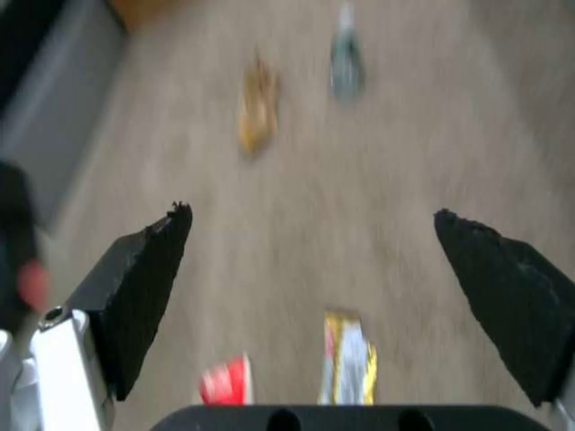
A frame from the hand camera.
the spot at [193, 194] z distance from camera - 600 millimeters
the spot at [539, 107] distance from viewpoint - 404 millimeters
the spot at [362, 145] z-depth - 492 millimeters
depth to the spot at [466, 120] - 439 millimeters
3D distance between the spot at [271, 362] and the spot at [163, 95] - 642 millimeters
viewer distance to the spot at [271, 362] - 412 millimeters
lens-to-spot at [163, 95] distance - 795 millimeters
